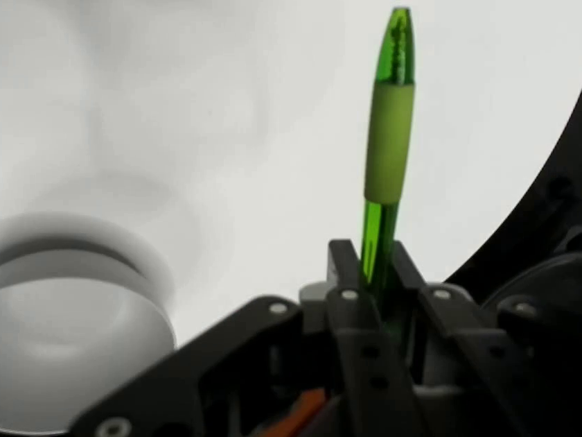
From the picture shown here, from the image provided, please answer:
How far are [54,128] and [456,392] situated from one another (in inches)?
12.50

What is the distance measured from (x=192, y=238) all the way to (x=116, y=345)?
11.4 centimetres

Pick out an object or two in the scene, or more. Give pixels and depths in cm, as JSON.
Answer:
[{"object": "pen", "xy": [390, 140], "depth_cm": 12.6}]

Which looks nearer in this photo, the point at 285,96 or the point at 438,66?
the point at 285,96

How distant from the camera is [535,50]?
42.0cm

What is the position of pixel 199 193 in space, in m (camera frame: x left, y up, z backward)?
(0.072, 0.020, -0.400)

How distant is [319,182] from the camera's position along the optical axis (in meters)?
0.432

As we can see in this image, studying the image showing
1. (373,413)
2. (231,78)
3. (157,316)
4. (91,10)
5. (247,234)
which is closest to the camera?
(373,413)

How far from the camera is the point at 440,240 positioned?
523 mm

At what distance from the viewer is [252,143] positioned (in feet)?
1.277

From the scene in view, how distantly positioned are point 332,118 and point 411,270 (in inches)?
10.64

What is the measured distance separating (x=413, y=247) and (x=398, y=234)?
0.030 meters

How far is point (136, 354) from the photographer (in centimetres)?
42.2

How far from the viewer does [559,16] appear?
408 millimetres

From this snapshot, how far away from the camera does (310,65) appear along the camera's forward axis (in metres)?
0.367

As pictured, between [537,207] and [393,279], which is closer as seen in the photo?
[393,279]

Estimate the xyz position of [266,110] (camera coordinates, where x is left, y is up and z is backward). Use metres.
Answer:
(0.019, 0.080, -0.378)

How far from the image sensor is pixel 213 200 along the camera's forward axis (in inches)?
16.05
